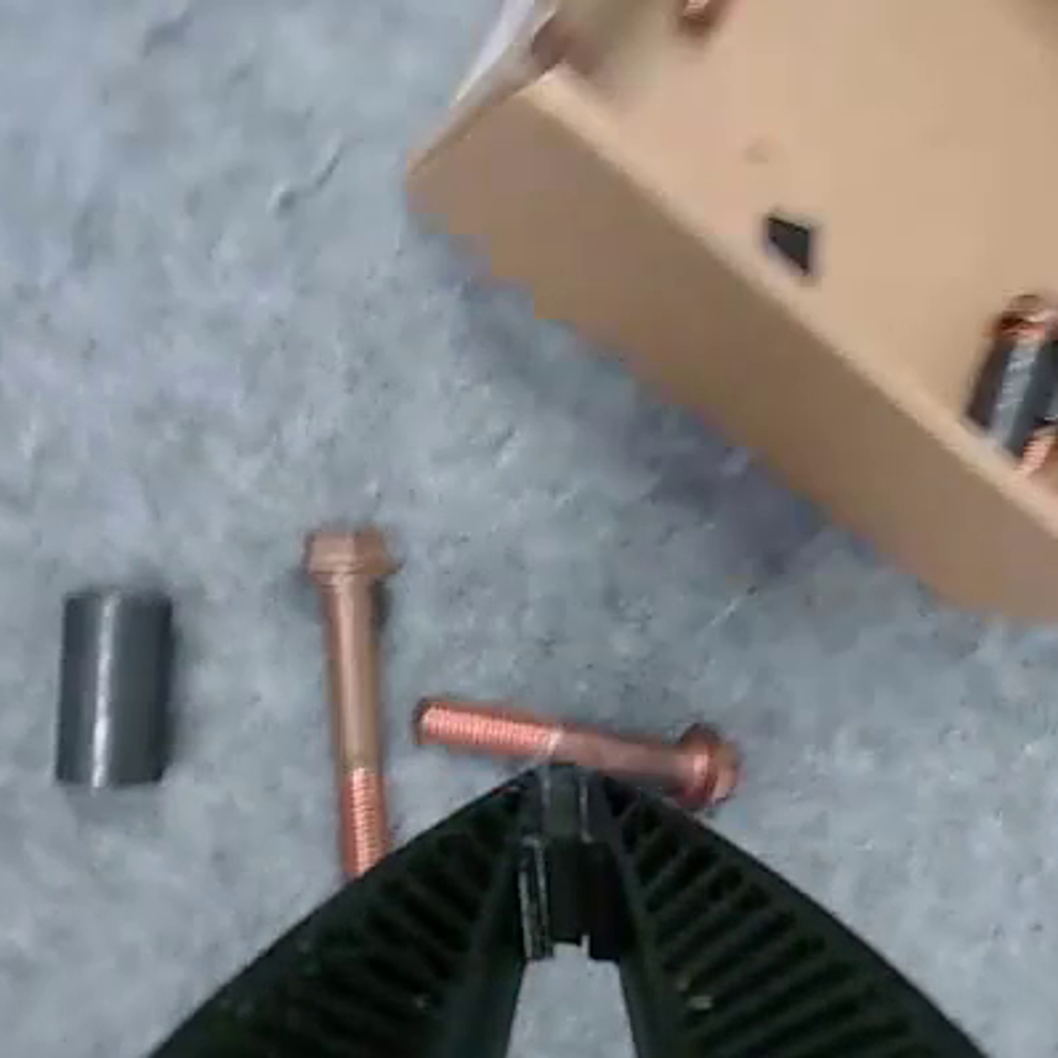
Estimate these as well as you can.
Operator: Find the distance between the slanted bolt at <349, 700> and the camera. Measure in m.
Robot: Around 0.228 meters.
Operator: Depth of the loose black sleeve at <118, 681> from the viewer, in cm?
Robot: Looks like 20.7 centimeters.
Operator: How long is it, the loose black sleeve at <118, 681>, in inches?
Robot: Approximately 1.4 inches.
